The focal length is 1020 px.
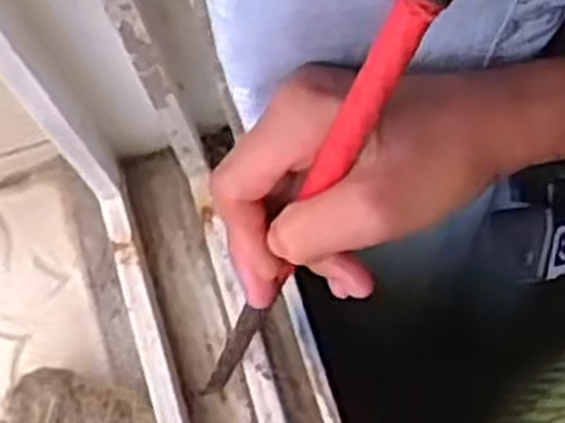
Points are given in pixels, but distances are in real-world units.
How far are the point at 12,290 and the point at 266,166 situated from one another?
0.707 feet

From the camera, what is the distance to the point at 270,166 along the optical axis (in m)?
0.364

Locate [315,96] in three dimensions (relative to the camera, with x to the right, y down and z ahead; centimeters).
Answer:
(1.2, -4.0, 35.2)

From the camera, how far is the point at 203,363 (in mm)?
493

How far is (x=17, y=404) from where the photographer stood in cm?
48.2

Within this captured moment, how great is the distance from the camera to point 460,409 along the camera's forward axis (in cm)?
135.7

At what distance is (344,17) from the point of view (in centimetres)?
34.0

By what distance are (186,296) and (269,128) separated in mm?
164

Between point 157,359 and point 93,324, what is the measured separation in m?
0.058

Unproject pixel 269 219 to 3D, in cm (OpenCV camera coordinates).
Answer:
(-0.5, 0.3, 38.4)

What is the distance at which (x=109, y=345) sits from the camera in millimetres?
511

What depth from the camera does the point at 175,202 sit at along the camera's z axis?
1.689ft

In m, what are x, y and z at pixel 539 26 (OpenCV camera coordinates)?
(0.094, -0.067, 0.365)

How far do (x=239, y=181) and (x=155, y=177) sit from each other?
0.519 feet

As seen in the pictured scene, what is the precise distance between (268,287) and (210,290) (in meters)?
0.109

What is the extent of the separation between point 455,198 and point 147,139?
20.2cm

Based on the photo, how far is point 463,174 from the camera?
0.354 m

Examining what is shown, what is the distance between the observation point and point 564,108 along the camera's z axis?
1.202 feet
